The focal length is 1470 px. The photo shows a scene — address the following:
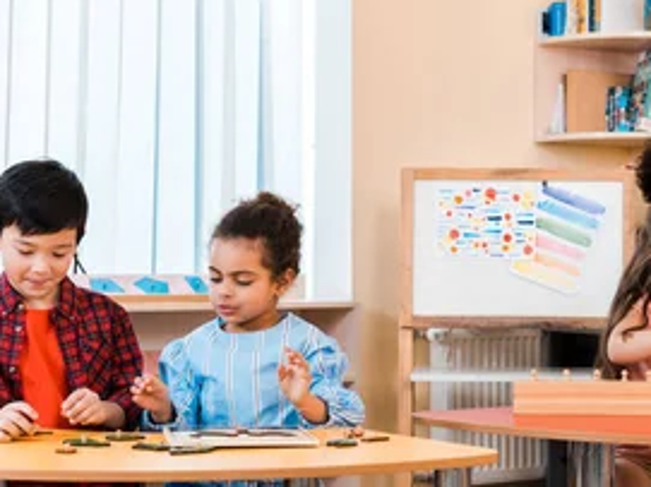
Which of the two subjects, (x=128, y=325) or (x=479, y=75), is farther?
(x=479, y=75)

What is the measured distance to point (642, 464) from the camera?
3.22 meters

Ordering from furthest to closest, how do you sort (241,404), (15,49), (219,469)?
(15,49), (241,404), (219,469)

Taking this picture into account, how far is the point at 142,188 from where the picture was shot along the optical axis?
16.3ft

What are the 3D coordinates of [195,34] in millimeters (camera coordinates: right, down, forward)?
(-435, -705, 5064)

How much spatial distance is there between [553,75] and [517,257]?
103 centimetres

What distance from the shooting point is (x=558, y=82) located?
218 inches

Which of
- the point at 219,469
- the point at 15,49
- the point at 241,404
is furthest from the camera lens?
the point at 15,49

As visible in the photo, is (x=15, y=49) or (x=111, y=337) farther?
(x=15, y=49)

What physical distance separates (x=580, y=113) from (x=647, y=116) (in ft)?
0.90

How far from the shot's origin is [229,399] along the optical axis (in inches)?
116

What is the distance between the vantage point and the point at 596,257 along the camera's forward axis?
476 centimetres

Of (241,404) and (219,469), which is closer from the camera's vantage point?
(219,469)

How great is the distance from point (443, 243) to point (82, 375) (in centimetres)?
208

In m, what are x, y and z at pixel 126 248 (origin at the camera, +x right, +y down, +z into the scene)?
(-0.66, 0.02, 4.95)

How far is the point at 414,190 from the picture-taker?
4820mm

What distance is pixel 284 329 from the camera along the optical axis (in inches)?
118

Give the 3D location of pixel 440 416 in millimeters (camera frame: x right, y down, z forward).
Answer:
(239, 359, 3041)

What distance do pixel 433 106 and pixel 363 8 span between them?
17.1 inches

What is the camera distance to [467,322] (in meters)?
4.77

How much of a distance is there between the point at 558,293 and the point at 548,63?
1144 mm

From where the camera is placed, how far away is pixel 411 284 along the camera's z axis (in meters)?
4.78

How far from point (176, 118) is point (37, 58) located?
1.64 feet
